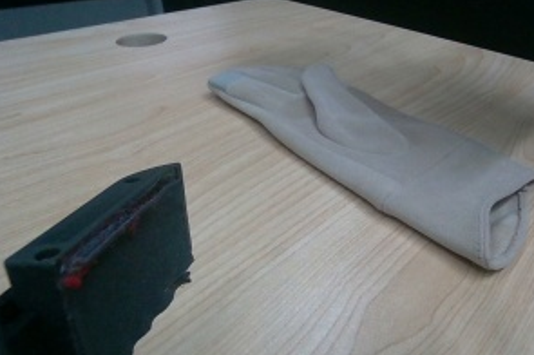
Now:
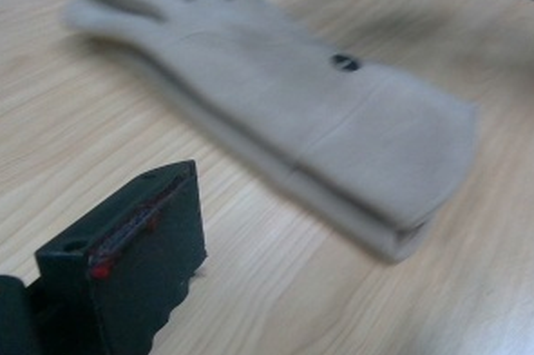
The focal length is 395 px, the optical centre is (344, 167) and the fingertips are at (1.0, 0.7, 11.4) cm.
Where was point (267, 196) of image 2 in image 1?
[365, 215]
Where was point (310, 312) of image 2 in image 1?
[401, 314]
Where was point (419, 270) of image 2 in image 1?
[505, 290]
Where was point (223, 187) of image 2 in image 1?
[325, 206]
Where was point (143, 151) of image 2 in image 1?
[257, 176]
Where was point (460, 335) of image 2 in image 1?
out of view
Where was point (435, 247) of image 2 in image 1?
[518, 273]
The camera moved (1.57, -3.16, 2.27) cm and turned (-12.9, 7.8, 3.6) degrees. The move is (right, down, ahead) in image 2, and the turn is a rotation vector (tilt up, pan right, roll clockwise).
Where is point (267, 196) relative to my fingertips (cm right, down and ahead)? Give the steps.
Same point in image 1: (365, 215)
Lens distortion: small
Corrected for the turn = (365, 215) rotated by (12.9, -7.8, -3.6) degrees = (311, 126)
Shift in y = 126 - 196 = -70 px
Pixels from centre = 126 - 167 = -41 px
Depth = (focal length · move down - pixels from centre · move ahead) / shift = (395 · (-3.16) - (-41) · 2.27) / (-70) = (-1248.2 - (-93.07)) / (-70) = -1155.13 / (-70) = 16.5 cm
Right of the camera = (x - centre x) · depth / focal length = (267 - 344) · 16.5 / 395 = -3.2 cm
Down from the camera = (y - centre y) · depth / focal length = (196 - 167) · 16.5 / 395 = 1.2 cm
Offset = (right, down, depth) - fingertips = (-3.2, 1.2, 16.5) - (1.0, 0.7, 11.4) = (-4.2, 0.5, 5.1) cm
Is that point where the fingertips would close? no
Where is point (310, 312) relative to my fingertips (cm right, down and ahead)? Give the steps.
Same point in image 1: (401, 314)
Lens distortion: small
Corrected for the turn = (401, 314) rotated by (12.9, -7.8, -3.6) degrees = (351, 216)
Shift in y = 216 - 312 = -96 px
Pixels from centre = 216 - 167 = 49 px
Depth = (focal length · move down - pixels from centre · move ahead) / shift = (395 · (-3.16) - 49 · 2.27) / (-96) = (-1248.2 - 111.23) / (-96) = -1359.43 / (-96) = 14.2 cm
Right of the camera = (x - centre x) · depth / focal length = (310 - 344) · 14.2 / 395 = -1.2 cm
Down from the camera = (y - centre y) · depth / focal length = (312 - 167) · 14.2 / 395 = 5.2 cm
Offset = (right, down, depth) - fingertips = (-1.2, 5.2, 14.2) - (1.0, 0.7, 11.4) = (-2.2, 4.5, 2.8) cm
Is that point where the fingertips would close? no
